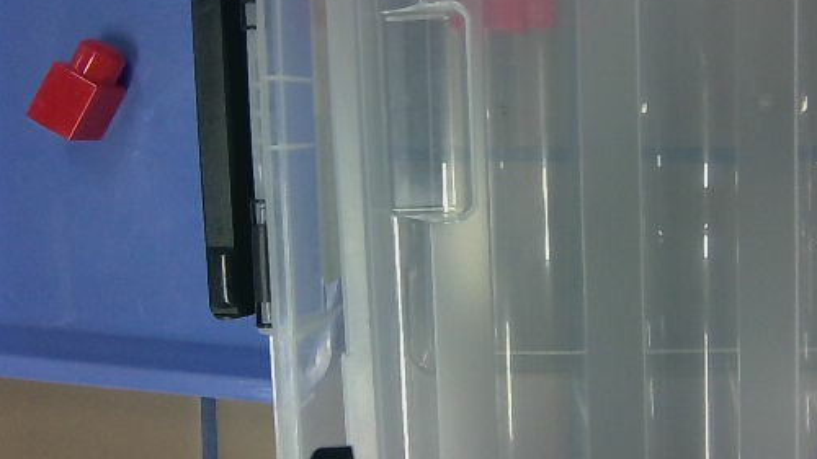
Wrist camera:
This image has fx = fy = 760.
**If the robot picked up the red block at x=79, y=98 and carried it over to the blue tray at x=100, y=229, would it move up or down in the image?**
Down

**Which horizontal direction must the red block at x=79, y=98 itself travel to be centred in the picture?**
Right

